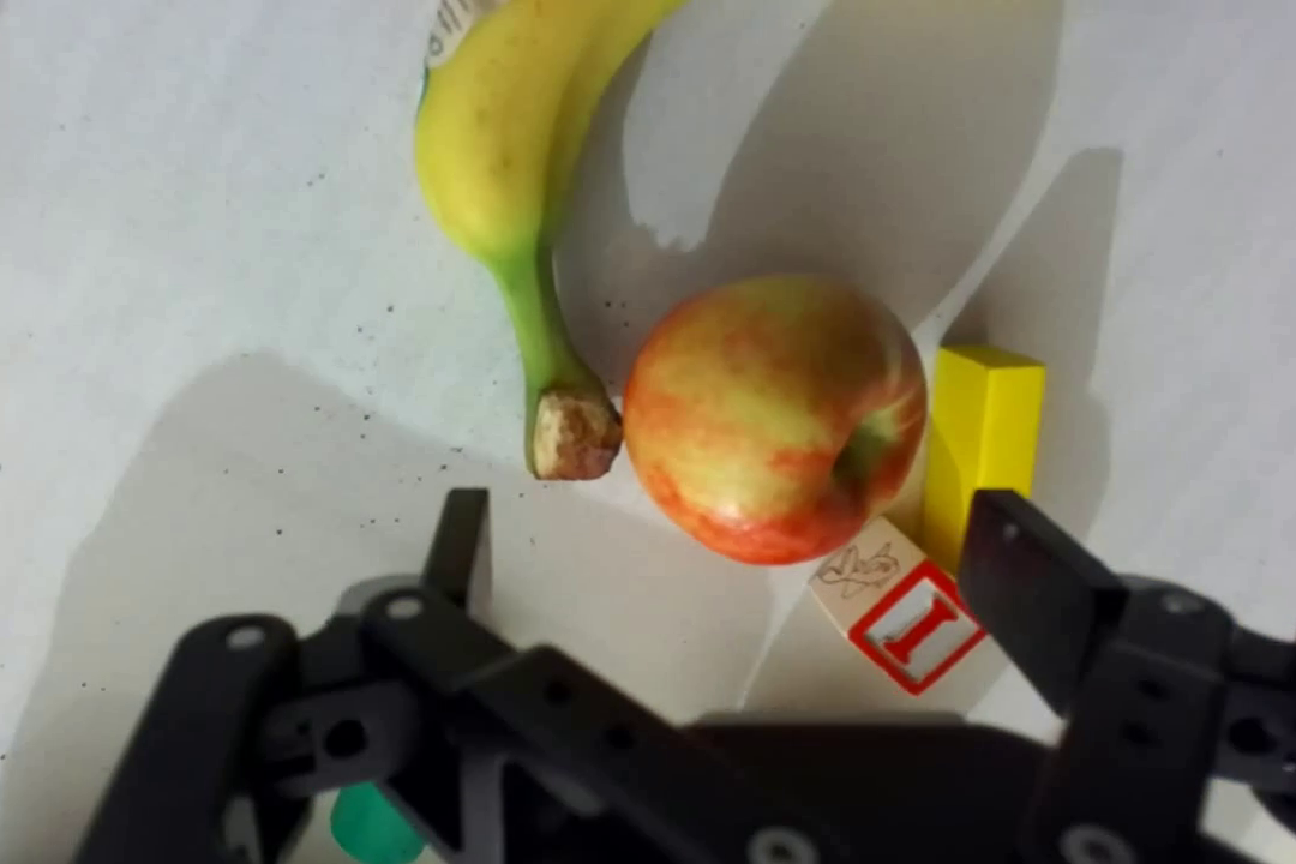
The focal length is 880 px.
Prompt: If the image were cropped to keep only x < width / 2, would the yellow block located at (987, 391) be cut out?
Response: yes

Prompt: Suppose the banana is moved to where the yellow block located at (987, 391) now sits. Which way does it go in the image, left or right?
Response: right

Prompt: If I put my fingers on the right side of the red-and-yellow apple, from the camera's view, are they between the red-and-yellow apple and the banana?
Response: no

